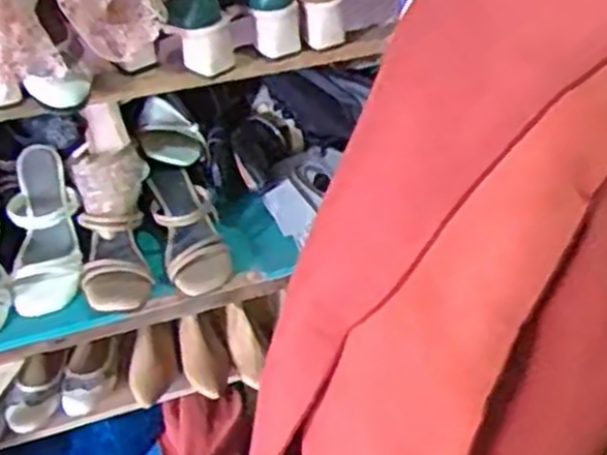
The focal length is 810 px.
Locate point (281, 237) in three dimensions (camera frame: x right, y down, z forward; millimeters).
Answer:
(-29, 13, 1063)

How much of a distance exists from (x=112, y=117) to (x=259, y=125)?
0.20 metres

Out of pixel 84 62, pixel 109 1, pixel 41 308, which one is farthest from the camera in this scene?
pixel 41 308

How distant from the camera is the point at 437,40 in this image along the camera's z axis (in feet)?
2.67

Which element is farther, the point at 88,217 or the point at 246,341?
the point at 246,341

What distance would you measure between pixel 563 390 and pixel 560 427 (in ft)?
0.13

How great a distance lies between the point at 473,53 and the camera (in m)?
0.79

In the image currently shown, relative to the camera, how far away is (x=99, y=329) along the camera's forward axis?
99.8 cm

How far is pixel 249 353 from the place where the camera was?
55.10 inches

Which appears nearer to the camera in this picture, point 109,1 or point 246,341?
point 109,1

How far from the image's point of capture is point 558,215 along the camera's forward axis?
0.75 metres

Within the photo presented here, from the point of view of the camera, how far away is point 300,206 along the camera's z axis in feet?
3.46

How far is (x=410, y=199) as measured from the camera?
87.2cm

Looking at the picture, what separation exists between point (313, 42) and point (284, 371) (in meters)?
0.45

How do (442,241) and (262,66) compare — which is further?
(262,66)

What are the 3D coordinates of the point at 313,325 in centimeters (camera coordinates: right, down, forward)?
(1.4, 12.9, 106.0)

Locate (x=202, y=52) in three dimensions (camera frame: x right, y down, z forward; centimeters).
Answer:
(-12.1, -21.0, 96.4)

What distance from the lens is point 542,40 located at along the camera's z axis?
762 millimetres

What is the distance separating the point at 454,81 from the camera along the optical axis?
80.8 cm

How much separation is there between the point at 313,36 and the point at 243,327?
0.60 metres

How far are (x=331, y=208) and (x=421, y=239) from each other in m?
0.13

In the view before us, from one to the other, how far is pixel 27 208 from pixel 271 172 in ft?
1.09

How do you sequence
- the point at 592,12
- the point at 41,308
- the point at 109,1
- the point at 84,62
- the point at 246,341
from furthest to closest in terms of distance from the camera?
the point at 246,341
the point at 41,308
the point at 84,62
the point at 109,1
the point at 592,12
